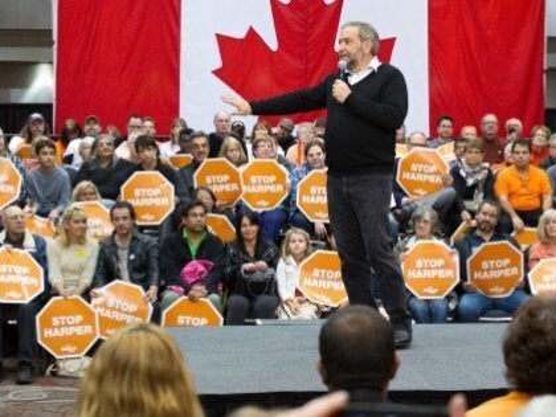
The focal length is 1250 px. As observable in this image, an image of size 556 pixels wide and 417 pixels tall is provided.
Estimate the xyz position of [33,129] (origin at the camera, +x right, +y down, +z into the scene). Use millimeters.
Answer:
(-2524, -821, 13018)

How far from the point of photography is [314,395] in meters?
5.08

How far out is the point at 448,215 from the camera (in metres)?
10.5

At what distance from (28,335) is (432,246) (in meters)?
3.01

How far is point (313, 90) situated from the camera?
615cm

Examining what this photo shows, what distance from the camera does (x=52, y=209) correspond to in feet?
35.1

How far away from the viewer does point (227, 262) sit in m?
9.44

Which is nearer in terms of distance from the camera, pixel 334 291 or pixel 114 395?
pixel 114 395

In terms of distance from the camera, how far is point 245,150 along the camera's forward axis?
12.0 m

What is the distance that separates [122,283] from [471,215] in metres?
3.13

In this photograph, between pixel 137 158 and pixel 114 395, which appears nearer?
pixel 114 395

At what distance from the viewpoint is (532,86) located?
14553 mm

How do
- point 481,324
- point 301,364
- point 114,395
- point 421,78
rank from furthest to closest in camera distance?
point 421,78
point 481,324
point 301,364
point 114,395

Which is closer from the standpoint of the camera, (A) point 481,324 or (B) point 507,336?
(B) point 507,336

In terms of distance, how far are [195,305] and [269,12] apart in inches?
249

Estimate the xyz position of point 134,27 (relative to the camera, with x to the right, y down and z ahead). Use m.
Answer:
(-1.67, -2.11, 14.64)

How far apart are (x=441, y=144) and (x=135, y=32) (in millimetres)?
4060

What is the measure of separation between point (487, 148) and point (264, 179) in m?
3.42

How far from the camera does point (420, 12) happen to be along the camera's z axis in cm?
1448

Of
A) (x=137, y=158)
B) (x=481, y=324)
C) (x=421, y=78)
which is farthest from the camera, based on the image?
(x=421, y=78)

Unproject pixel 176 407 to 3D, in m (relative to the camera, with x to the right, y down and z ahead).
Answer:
(-0.23, 0.44, 2.80)

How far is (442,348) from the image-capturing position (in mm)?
6283

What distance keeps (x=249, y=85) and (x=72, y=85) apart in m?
2.06
